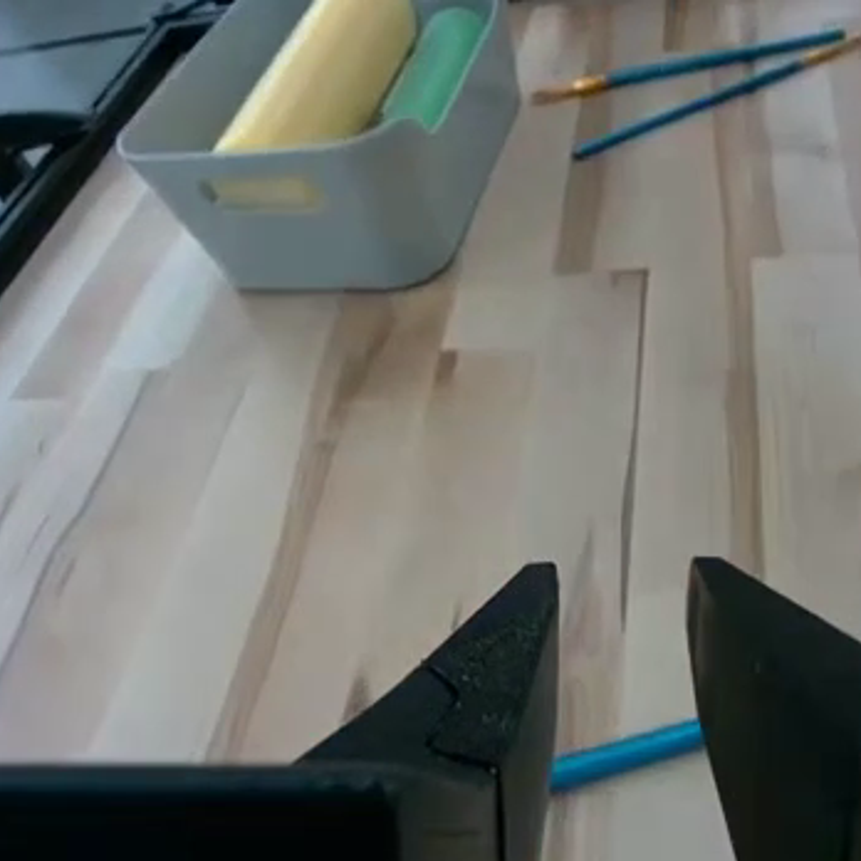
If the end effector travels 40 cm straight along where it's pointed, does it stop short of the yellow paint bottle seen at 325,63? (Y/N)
N
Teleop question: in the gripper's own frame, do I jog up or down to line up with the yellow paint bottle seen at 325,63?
up
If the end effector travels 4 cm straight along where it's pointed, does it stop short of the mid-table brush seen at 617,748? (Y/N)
Y
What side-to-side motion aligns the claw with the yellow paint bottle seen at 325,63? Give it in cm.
11.3 to the left
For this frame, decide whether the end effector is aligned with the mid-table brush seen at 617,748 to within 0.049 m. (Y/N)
N
